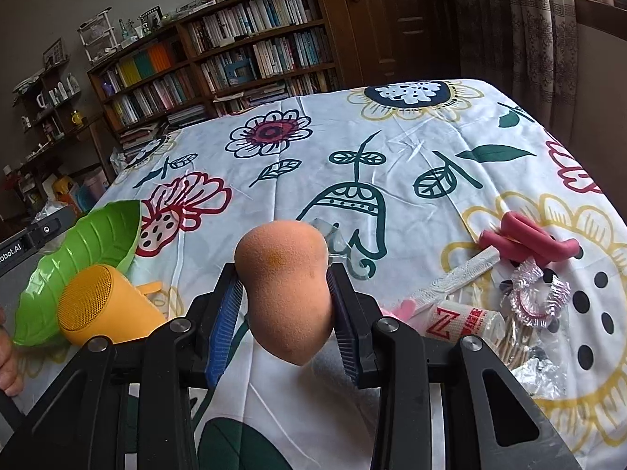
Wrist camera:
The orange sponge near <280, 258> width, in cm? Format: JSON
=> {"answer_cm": 3.0}
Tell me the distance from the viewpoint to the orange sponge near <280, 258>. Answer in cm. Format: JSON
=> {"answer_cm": 10.1}
